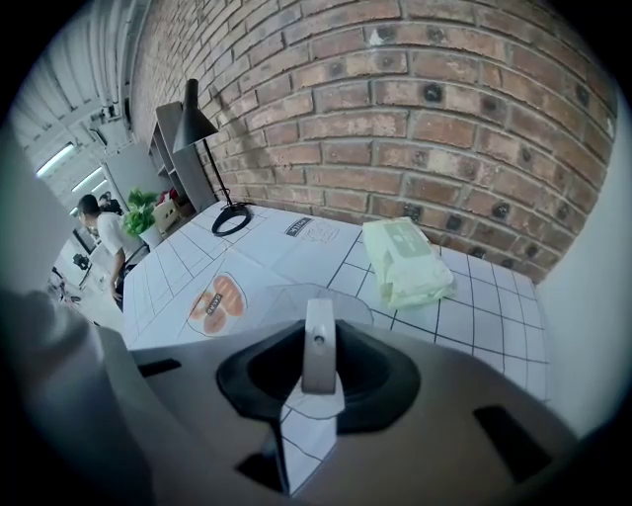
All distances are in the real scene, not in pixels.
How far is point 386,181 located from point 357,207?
0.10 meters

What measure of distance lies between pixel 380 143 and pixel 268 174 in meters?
0.36

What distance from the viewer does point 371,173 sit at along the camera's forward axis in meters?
0.30

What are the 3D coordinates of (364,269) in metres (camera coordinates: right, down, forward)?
(0.085, 0.038, 0.279)

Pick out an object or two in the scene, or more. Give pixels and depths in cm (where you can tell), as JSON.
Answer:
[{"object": "white gridded table", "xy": [475, 317]}, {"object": "brick wall", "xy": [416, 100]}, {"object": "pale green pack", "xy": [405, 262]}, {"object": "black lamp", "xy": [202, 137], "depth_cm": 26.7}, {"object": "clear holder", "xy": [287, 295]}]

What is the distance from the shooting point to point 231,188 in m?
0.61

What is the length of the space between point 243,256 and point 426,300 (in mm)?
395

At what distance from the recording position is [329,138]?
0.943 feet

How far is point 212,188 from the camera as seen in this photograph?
0.71 m

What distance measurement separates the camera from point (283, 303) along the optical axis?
245 millimetres

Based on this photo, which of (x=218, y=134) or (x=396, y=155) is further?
(x=218, y=134)

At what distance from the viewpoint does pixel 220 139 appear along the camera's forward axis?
0.43 m

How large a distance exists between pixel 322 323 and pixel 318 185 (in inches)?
14.79

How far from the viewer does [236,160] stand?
0.47m

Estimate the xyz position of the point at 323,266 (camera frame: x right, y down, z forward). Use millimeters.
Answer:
(6, 33, 297)

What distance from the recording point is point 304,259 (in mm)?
318

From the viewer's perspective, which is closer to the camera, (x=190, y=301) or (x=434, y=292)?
(x=434, y=292)

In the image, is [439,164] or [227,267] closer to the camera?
[439,164]
